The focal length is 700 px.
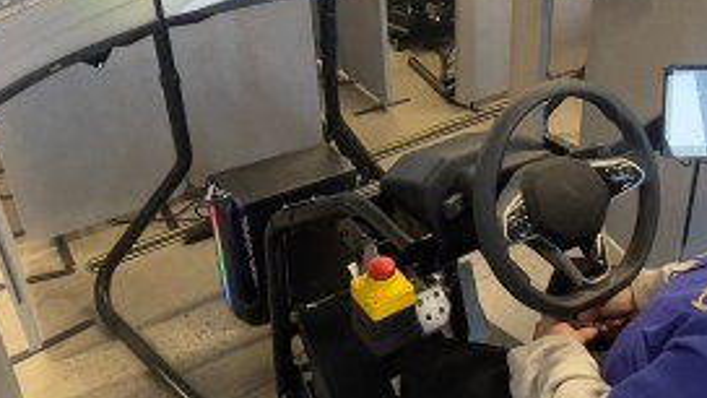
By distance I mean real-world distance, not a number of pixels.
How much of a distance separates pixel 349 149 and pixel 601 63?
885 mm

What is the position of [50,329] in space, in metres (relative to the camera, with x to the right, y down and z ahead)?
(-0.92, 0.39, 2.31)

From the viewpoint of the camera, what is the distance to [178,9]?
1.94 meters

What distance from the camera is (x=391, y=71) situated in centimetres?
356

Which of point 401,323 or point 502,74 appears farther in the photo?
point 502,74

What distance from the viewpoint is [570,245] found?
100 cm

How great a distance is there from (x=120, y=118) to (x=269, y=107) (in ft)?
1.84

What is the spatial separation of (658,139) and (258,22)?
5.56ft

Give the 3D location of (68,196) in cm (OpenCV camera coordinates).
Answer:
(-100, -2, 262)

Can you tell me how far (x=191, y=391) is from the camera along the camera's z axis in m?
1.97

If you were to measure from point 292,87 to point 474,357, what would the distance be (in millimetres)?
1876

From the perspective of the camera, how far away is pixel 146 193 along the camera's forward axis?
276 centimetres

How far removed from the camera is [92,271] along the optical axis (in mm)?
2547

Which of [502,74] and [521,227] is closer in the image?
[521,227]

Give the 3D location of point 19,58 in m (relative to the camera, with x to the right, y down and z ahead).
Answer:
(-0.72, -0.31, 1.58)

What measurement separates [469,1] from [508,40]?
11.5 inches

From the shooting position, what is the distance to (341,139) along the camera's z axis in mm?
2426

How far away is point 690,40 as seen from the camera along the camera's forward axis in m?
1.79

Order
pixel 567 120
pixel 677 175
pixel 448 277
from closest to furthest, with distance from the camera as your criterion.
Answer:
1. pixel 448 277
2. pixel 677 175
3. pixel 567 120

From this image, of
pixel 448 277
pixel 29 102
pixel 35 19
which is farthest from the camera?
pixel 29 102

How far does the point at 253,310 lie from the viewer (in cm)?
186

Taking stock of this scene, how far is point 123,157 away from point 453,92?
1628 millimetres
